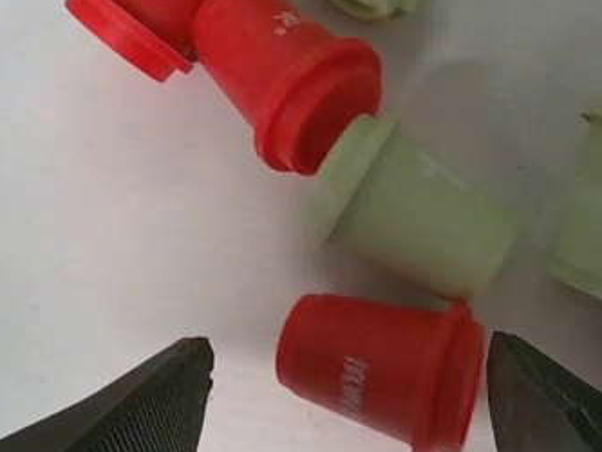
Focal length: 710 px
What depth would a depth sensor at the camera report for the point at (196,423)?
about 5.6 in
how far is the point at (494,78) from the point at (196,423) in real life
about 4.3 in
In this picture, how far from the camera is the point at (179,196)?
about 7.6 in
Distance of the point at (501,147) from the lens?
about 6.9 in
